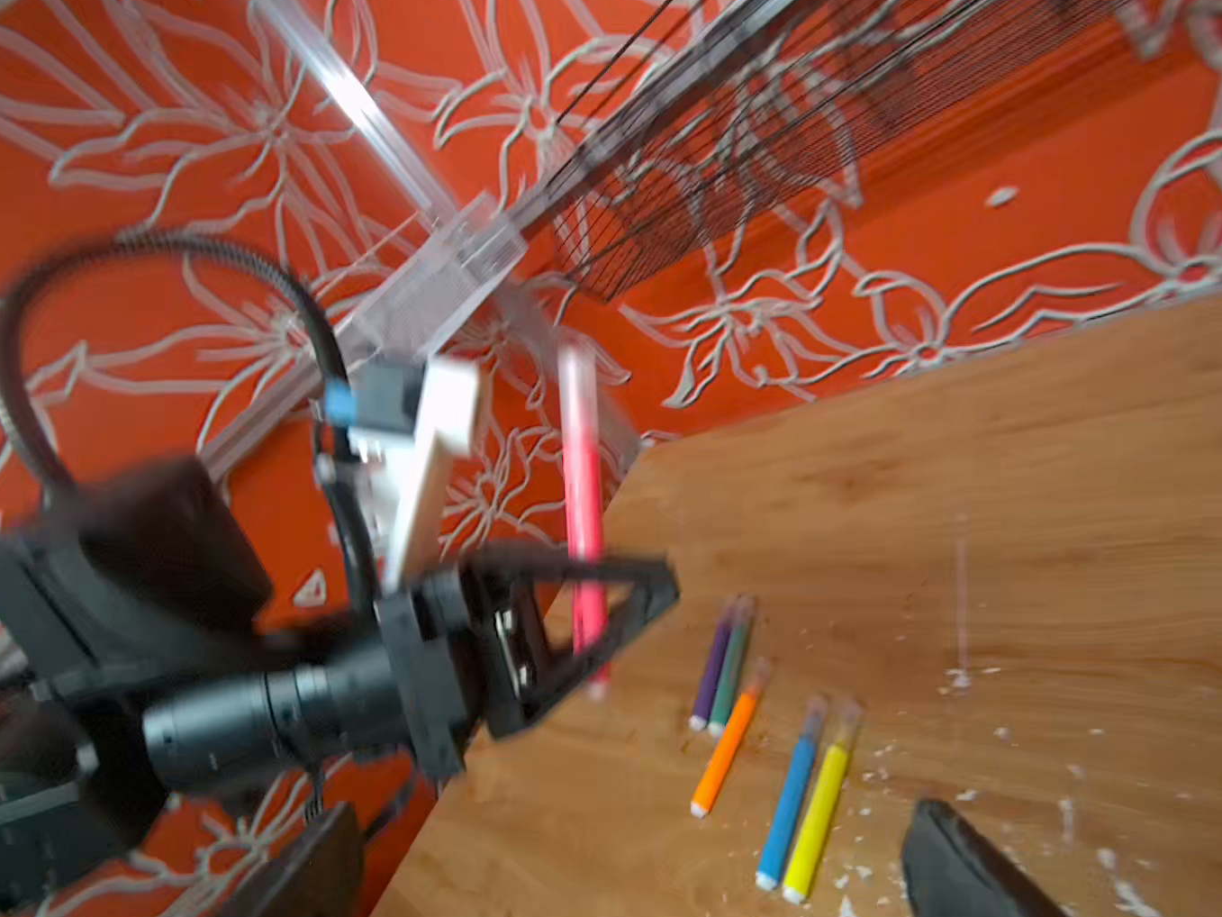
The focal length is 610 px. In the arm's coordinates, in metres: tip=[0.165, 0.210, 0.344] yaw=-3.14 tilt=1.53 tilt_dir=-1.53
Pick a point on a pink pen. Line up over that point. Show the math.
Pink pen: pixel (579, 424)
Going straight down, the gripper lands: below the image
Error right in the image ≈ -0.023 m
Error up in the image ≈ 0.168 m
Image right, in the arm's axes = (cos(yaw), sin(yaw)) = (cos(-3.14), sin(-3.14)) = (-1.000, -0.002)
Image up, in the arm's axes = (-sin(yaw), cos(yaw)) = (0.002, -1.000)
Move = error right × image right + error up × image up = -0.023 × (-1.000, -0.002) + 0.168 × (0.002, -1.000) = (0.023, -0.168) m
New position = tip + move = (0.165, 0.210) + (0.023, -0.168) = (0.188, 0.042) m
Distance to move = √(0.023² + (-0.168)²) = 0.170 m
Lined up to begin with (within 0.02 m)? 0.170 ≥ 0.02, so no
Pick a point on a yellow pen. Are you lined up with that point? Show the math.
Yellow pen: pixel (819, 814)
Going straight down, the gripper lands: below the image
Error right in the image ≈ -0.089 m
Error up in the image ≈ 0.195 m
Image right, in the arm's axes = (cos(yaw), sin(yaw)) = (cos(-3.14), sin(-3.14)) = (-1.000, -0.002)
Image up, in the arm's axes = (-sin(yaw), cos(yaw)) = (0.002, -1.000)
Move = error right × image right + error up × image up = -0.089 × (-1.000, -0.002) + 0.195 × (0.002, -1.000) = (0.089, -0.195) m
New position = tip + move = (0.165, 0.210) + (0.089, -0.195) = (0.254, 0.015) m
Distance to move = √(0.089² + (-0.195)²) = 0.214 m
Lined up (within 0.02 m)? 0.214 ≥ 0.02, so no
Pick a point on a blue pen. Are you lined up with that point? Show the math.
Blue pen: pixel (772, 867)
Going straight down, the gripper lands: below the image
Error right in the image ≈ -0.133 m
Error up in the image ≈ 0.178 m
Image right, in the arm's axes = (cos(yaw), sin(yaw)) = (cos(-3.14), sin(-3.14)) = (-1.000, -0.002)
Image up, in the arm's axes = (-sin(yaw), cos(yaw)) = (0.002, -1.000)
Move = error right × image right + error up × image up = -0.133 × (-1.000, -0.002) + 0.178 × (0.002, -1.000) = (0.133, -0.178) m
New position = tip + move = (0.165, 0.210) + (0.133, -0.178) = (0.298, 0.032) m
Distance to move = √(0.133² + (-0.178)²) = 0.222 m
Lined up (within 0.02 m)? 0.222 ≥ 0.02, so no
